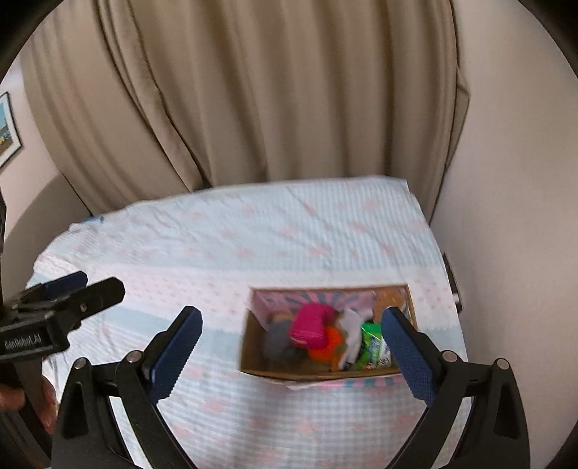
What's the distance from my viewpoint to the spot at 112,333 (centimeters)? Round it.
51

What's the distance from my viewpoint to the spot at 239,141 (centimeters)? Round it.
75

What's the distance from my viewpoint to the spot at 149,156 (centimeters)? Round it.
75

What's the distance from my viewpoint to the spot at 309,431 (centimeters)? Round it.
31

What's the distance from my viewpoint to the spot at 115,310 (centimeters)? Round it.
56

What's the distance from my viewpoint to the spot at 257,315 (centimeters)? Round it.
42

